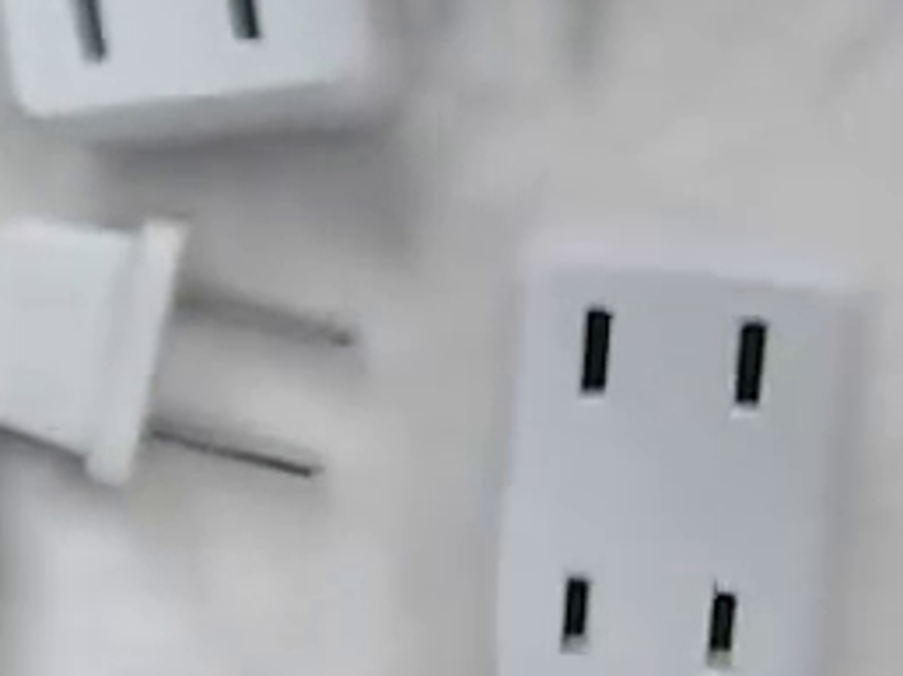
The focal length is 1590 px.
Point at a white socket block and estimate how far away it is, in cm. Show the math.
Position in the image: (659, 527)
Edges: (500, 531), (835, 561)
Span in the image = sqrt((835 - 500)^2 + (561 - 531)^2) = 336 px
Physical span ≈ 2.8 cm
Distance from the camera = focal length * physical span / span in the image = 1590 * 2.8 / 336 = 13.2 cm
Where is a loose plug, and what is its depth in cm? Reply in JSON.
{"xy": [22, 323], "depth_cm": 12.9}
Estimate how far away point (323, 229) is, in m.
0.133
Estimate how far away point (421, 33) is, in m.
0.127
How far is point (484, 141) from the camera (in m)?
0.130
